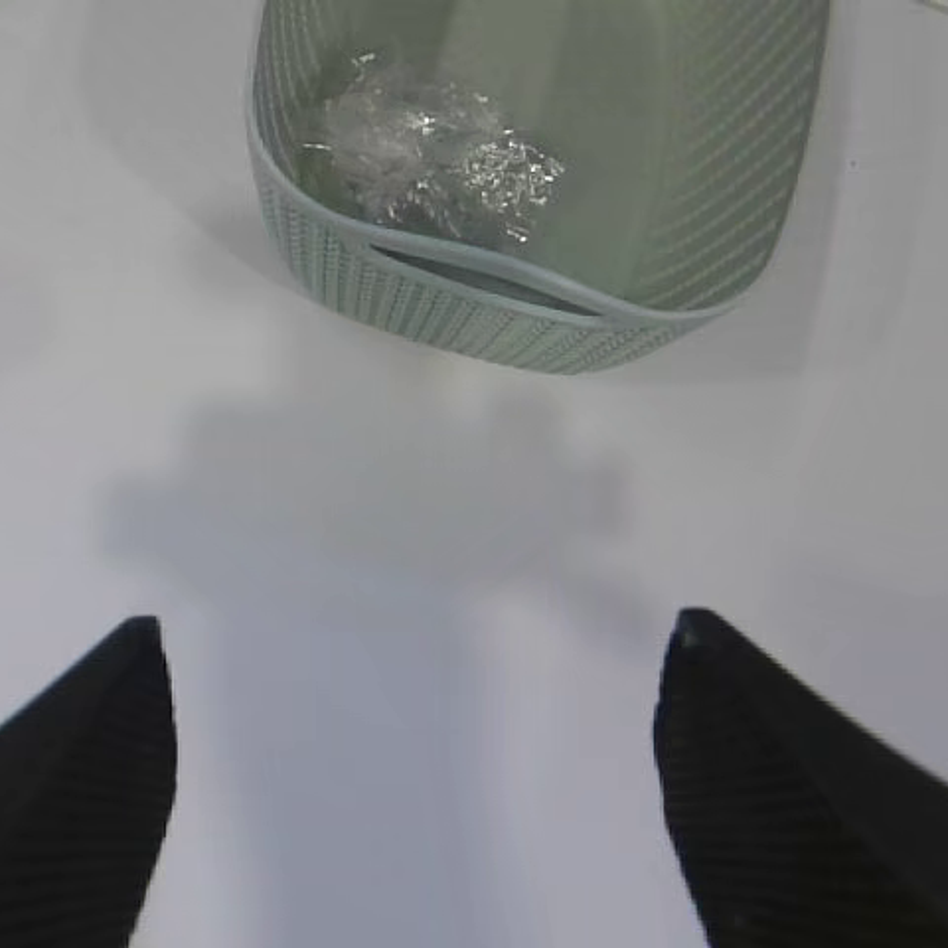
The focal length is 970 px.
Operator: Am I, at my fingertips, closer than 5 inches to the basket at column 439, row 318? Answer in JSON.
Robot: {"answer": false}
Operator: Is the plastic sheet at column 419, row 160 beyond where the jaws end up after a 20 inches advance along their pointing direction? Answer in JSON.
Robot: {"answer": false}
